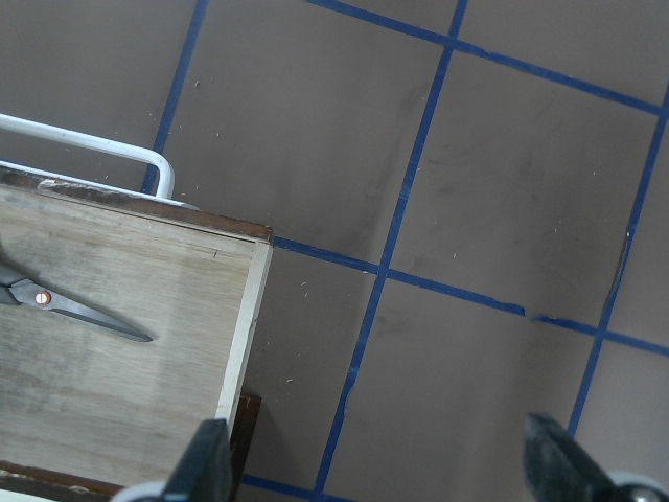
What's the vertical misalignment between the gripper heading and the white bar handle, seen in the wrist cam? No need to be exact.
124 millimetres up
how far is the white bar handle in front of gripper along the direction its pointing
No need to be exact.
169 millimetres
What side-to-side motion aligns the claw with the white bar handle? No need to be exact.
220 millimetres to the left
